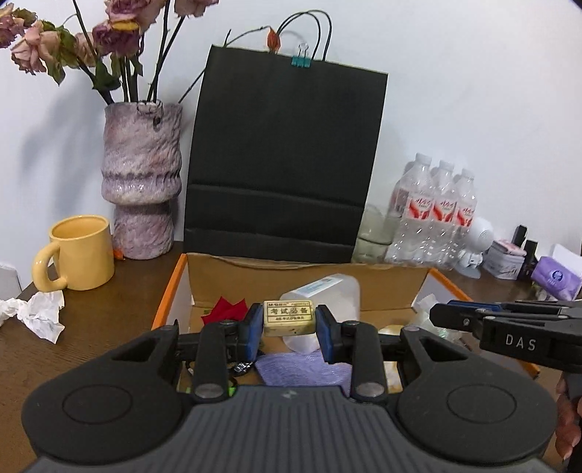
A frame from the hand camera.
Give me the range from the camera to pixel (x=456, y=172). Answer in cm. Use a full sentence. Measured from the camera, pixel (x=456, y=172) is 51.2 cm away.
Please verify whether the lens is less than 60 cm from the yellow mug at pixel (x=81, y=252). yep
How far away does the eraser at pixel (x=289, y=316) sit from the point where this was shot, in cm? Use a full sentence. The z-distance from the camera to the eraser at pixel (x=289, y=316) is 13.9 cm.
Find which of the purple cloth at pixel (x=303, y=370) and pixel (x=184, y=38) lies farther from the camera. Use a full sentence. From the camera's viewpoint, the farther of the purple cloth at pixel (x=303, y=370) and pixel (x=184, y=38) is pixel (x=184, y=38).
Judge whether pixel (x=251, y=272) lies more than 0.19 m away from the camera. yep
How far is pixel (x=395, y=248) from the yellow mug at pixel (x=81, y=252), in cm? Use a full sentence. Measured in 3D, the distance from pixel (x=395, y=248) to the yellow mug at pixel (x=81, y=252) is 52.4 cm.
